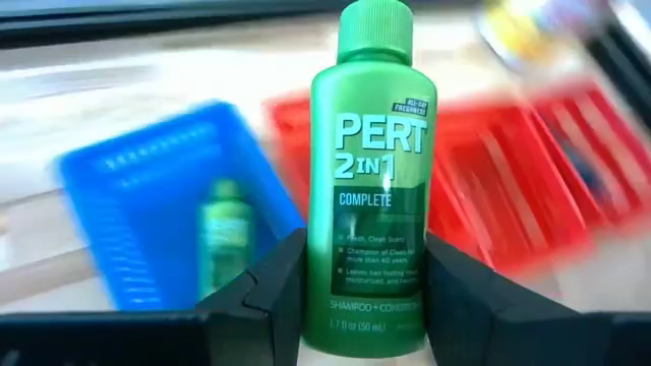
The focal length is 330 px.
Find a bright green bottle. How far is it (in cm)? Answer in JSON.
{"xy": [373, 96], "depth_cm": 8.3}
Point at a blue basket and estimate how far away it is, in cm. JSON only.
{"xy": [138, 178], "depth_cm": 24.5}
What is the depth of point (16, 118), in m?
0.252
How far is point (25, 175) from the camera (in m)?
0.239
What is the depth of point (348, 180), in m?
0.083
